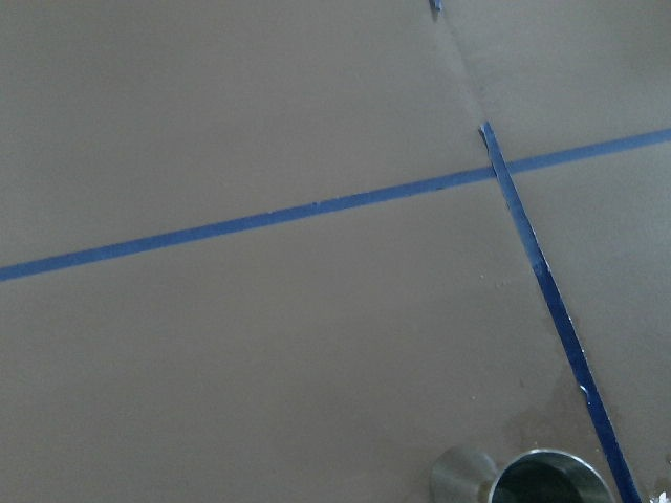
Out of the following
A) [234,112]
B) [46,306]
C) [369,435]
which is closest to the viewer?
[369,435]

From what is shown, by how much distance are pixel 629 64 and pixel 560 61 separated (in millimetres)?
55

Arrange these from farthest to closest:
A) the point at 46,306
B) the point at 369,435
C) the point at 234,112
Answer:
the point at 234,112
the point at 46,306
the point at 369,435

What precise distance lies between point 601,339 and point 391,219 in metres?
0.154

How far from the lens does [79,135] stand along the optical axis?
1.162 feet

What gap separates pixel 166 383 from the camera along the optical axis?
0.299 meters

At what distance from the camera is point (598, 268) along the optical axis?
325 millimetres

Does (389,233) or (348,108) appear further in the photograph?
(348,108)

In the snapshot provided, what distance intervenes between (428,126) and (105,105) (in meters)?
0.241

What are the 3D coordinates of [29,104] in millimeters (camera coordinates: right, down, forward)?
(-229, -112, 362)

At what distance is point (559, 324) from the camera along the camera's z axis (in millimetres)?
313

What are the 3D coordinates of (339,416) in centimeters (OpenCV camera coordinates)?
(0.2, 9.8, 29.3)

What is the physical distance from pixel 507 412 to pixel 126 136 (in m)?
0.319

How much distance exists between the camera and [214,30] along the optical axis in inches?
15.24

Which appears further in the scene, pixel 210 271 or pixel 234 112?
pixel 234 112

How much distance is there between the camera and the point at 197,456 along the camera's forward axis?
0.285 m

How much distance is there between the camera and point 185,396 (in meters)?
0.296

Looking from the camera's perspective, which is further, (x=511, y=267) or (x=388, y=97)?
(x=388, y=97)

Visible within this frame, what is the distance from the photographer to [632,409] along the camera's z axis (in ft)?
0.972

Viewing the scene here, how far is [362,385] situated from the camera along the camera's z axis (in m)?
0.299

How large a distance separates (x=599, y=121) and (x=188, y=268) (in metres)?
0.317

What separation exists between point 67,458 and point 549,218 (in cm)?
34.1

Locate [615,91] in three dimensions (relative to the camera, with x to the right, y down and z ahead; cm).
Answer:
(21.5, -12.5, 37.3)
